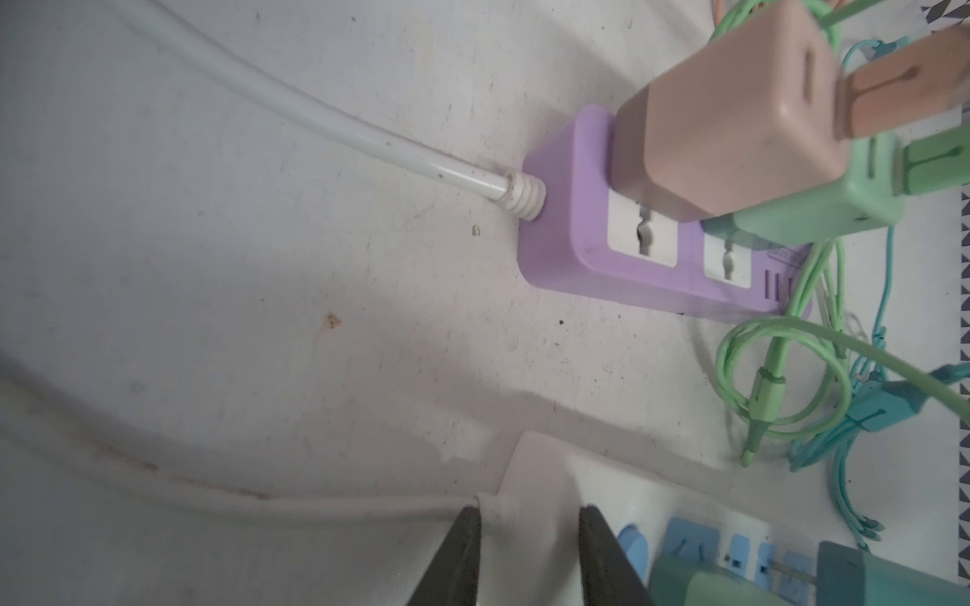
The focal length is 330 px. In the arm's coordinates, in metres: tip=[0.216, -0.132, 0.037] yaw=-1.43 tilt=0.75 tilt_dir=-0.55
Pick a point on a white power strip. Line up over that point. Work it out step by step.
White power strip: pixel (551, 472)
Going straight down, the gripper lands at: (513, 523)
Error right in the picture ≈ 0.010 m
Error up in the picture ≈ 0.013 m
Picture right, in the arm's axes = (cos(yaw), sin(yaw)) = (cos(-1.43), sin(-1.43)) = (0.140, -0.990)
Picture up, in the arm's axes = (-sin(yaw), cos(yaw)) = (0.990, 0.140)
Move = error right × picture right + error up × picture up = 0.010 × (0.140, -0.990) + 0.013 × (0.990, 0.140) = (0.014, -0.008) m
Target = tip + move = (0.216, -0.132) + (0.014, -0.008) = (0.230, -0.140) m
Length of the move = √(0.014² + (-0.008)²) = 0.016 m
Lined up before moving (within 0.02 m)? 0.016 < 0.02, so yes
